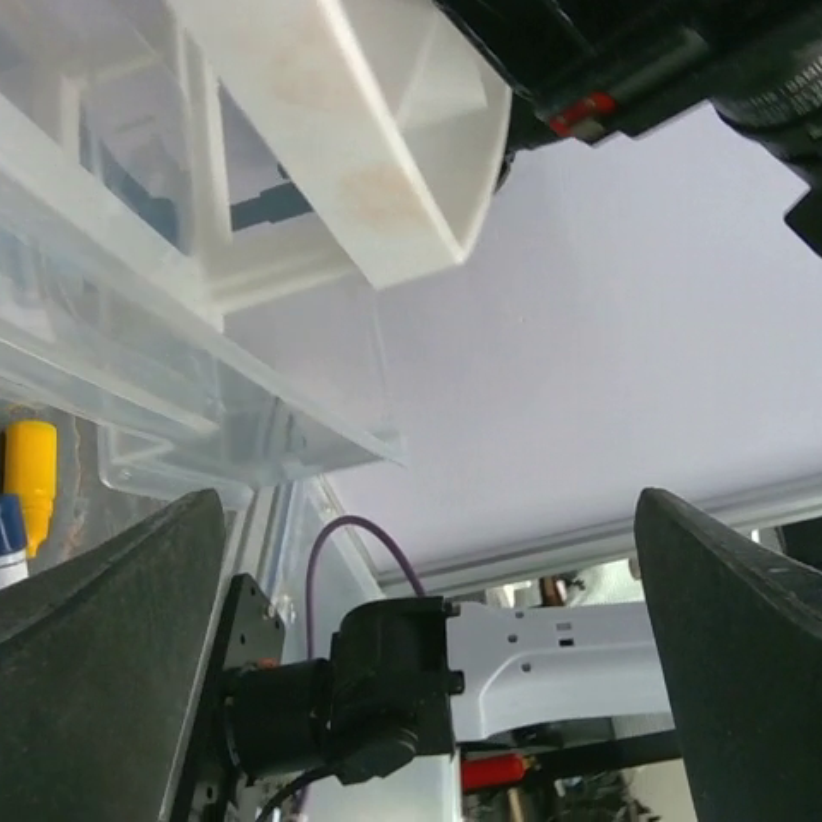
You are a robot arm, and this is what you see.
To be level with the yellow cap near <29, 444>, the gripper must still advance 11.9 centimeters.
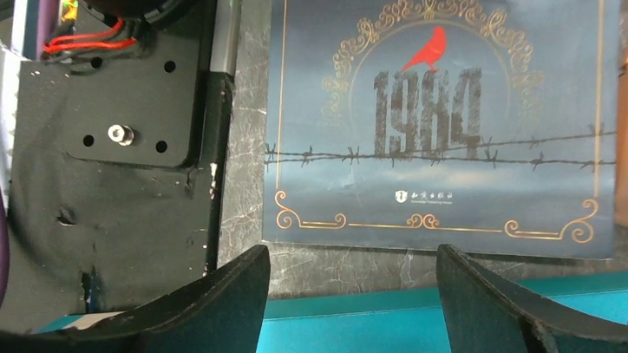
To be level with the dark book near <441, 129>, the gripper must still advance 4.6 centimeters.
